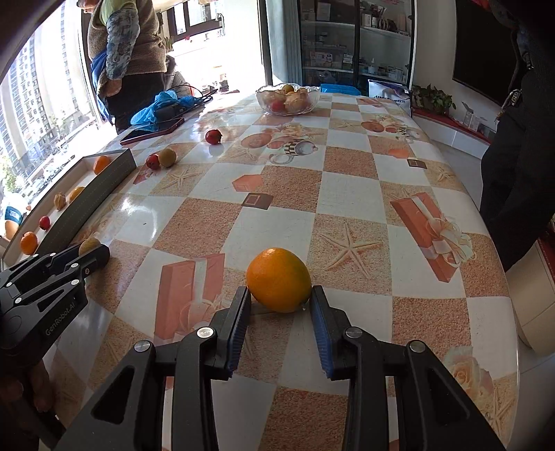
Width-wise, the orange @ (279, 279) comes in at 3.5 cm.
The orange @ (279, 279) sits 10.4 cm from the camera.
